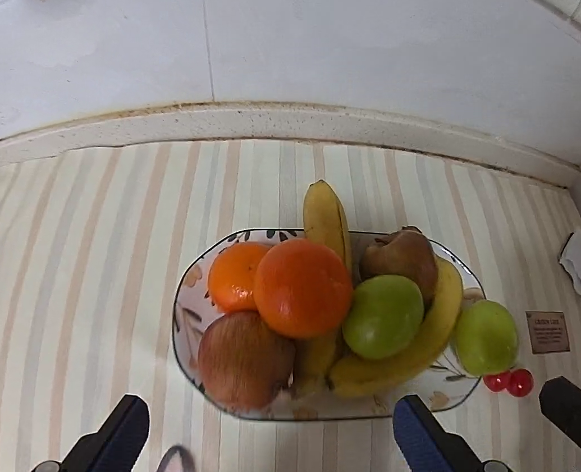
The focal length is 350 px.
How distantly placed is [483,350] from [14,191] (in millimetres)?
538

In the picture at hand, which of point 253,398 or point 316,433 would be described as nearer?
point 253,398

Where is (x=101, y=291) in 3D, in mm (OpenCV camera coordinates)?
(-177, 46, 286)

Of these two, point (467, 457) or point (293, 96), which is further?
point (293, 96)

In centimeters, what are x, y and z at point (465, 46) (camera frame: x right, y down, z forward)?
(18.0, -20.7, 28.7)

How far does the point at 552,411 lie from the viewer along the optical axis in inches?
3.95

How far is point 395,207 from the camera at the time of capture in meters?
0.363

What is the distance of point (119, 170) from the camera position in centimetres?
36.2

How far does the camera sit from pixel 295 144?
396mm

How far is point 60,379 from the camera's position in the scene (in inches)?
9.39

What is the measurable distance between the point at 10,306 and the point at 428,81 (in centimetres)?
50.6

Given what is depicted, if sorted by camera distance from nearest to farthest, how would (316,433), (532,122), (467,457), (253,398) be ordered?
(467,457) → (253,398) → (316,433) → (532,122)

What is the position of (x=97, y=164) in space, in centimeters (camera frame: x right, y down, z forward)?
(-22.8, -9.7, 36.6)

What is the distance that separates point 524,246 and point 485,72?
0.213 m

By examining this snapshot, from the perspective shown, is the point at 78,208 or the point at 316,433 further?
the point at 78,208

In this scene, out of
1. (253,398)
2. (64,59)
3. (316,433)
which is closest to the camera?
(253,398)

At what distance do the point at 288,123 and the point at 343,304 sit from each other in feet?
0.804

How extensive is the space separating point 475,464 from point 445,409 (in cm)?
20.0

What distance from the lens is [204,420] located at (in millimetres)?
237

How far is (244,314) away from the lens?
220 millimetres

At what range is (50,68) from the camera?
0.911 feet

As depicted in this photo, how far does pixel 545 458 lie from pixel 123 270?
0.477 metres

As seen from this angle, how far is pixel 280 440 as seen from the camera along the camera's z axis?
23.4 centimetres
